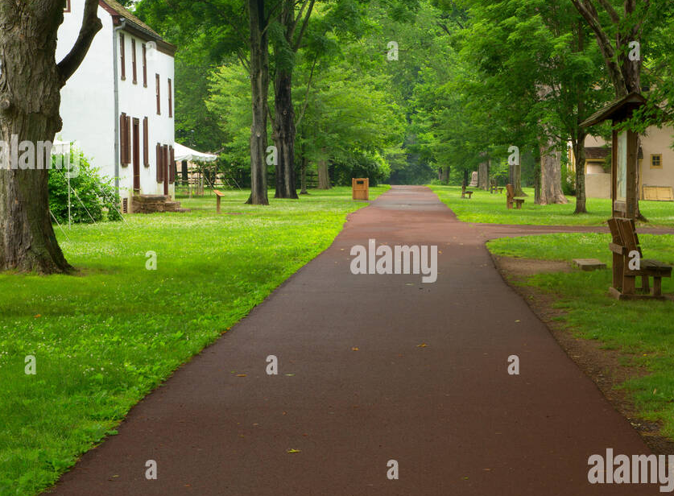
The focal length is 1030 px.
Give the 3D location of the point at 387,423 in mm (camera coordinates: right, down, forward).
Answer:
(366, 1270, 7347)

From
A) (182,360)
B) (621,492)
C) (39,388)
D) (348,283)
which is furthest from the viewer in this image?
(348,283)

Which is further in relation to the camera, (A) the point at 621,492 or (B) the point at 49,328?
(B) the point at 49,328

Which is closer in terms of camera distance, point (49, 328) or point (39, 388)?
point (39, 388)

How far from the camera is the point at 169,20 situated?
4762 cm

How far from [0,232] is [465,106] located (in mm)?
30500

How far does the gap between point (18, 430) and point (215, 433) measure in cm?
133

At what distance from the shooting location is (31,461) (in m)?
6.34

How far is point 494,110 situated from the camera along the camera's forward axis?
42098mm

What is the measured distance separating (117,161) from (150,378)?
2929cm

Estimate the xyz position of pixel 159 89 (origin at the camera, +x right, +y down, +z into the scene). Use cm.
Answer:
(-755, -672, 4456)

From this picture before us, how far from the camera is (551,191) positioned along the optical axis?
1998 inches

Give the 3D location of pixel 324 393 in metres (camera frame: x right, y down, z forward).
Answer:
(-0.11, 1.20, 8.42)

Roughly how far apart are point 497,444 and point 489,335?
14.9 ft

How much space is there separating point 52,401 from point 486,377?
367 cm

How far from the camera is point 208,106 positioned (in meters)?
68.4

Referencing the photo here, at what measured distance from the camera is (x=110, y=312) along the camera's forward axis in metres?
12.9

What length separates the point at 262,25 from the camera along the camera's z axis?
150 feet

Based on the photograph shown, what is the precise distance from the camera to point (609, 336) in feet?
36.1

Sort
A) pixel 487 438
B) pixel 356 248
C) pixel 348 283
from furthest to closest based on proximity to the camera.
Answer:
pixel 356 248 > pixel 348 283 > pixel 487 438

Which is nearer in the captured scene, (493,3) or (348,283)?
(348,283)

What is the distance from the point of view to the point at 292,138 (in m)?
56.1

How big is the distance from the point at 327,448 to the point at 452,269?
11.8m
